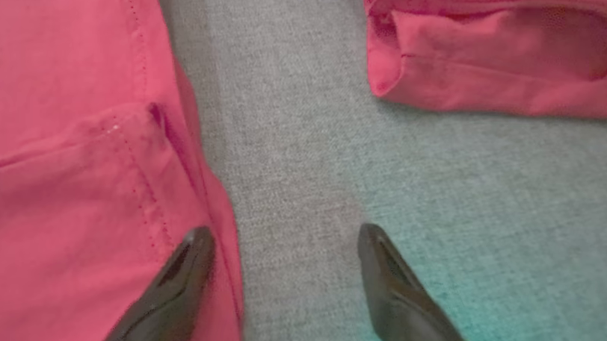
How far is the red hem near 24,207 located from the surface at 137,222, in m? ~0.034 m
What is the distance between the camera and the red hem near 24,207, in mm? ~98 mm
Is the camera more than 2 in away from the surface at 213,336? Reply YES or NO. YES
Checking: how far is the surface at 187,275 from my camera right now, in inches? ~3.2 in
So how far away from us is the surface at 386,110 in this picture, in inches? ~5.0 in
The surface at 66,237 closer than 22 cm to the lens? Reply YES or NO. YES
